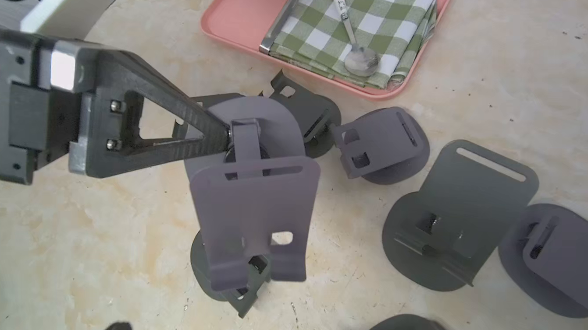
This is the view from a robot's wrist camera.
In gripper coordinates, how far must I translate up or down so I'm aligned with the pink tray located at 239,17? 7 centimetres up
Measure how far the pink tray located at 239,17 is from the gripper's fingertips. 42 centimetres
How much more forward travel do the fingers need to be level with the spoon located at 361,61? 29 centimetres
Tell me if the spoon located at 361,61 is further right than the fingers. yes
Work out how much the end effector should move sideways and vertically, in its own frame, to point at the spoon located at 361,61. 10 centimetres right, 3 centimetres up
